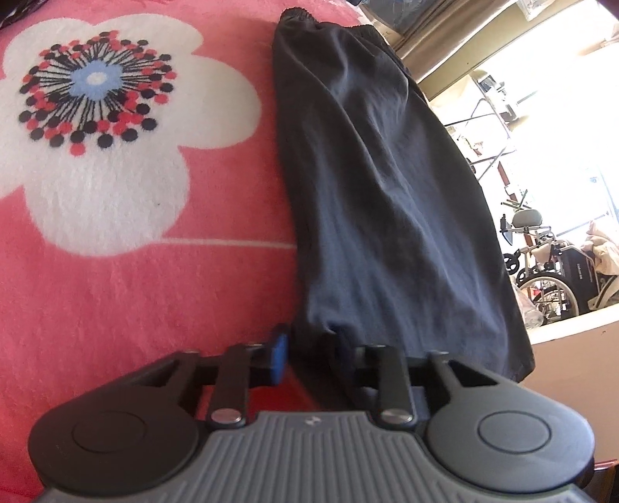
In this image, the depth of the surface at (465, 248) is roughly 281 mm.
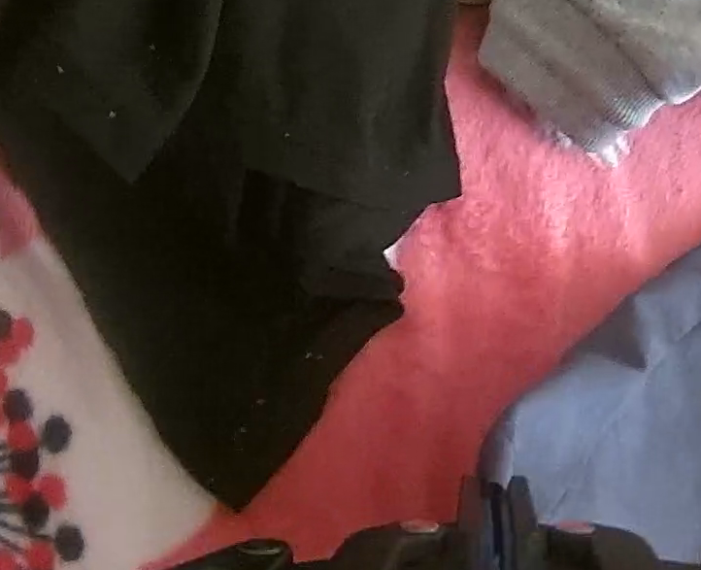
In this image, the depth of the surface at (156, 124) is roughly 187 mm.
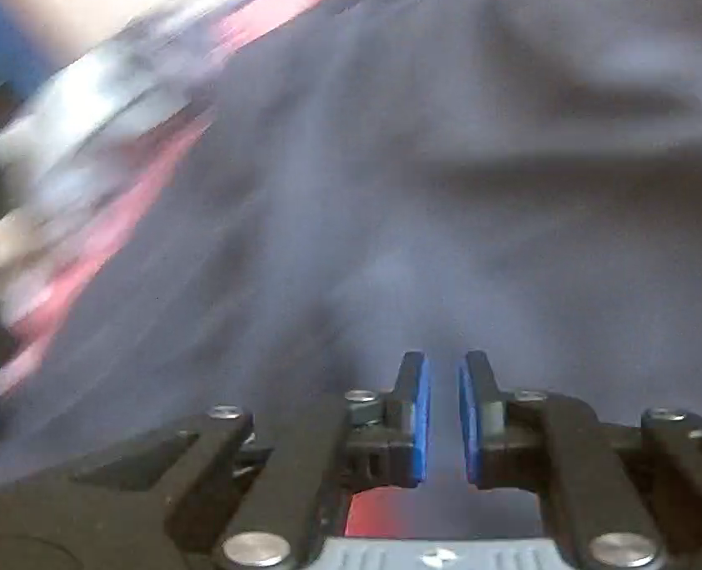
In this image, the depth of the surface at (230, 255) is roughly 339 mm.
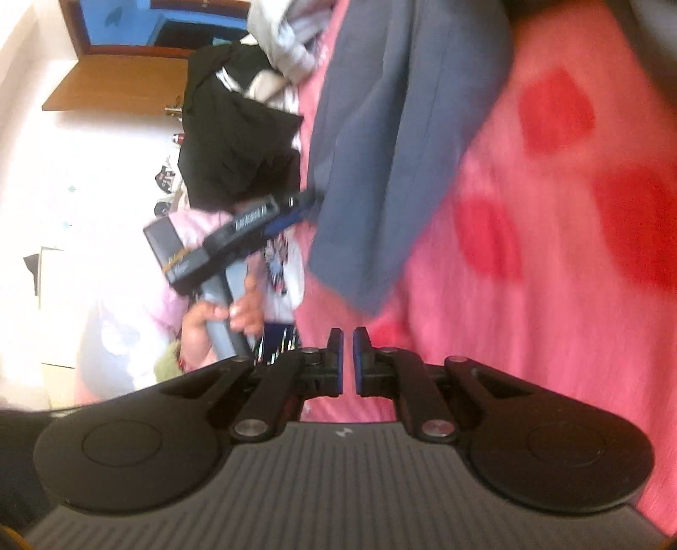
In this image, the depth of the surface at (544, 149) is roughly 123 mm.
